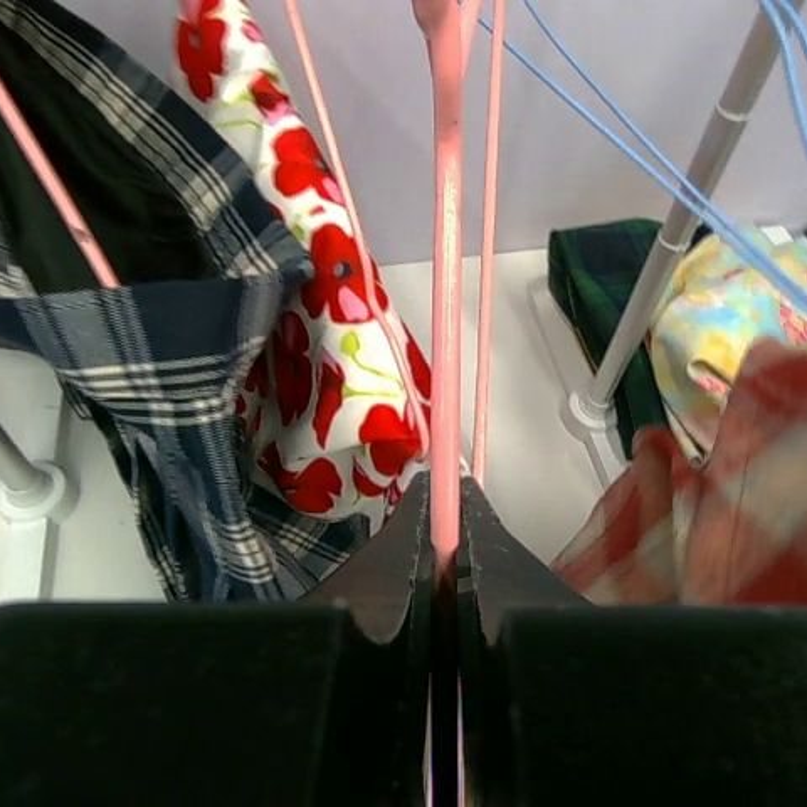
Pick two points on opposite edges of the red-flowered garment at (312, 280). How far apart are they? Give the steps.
True size ≈ 27.8 cm
Edge pixels: (269, 51), (357, 514)
Size in the image = √((357 − 269)² + (514 − 51)²) = 471 px
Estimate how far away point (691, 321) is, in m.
0.557
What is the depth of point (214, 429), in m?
0.235
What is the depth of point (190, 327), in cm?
23.1
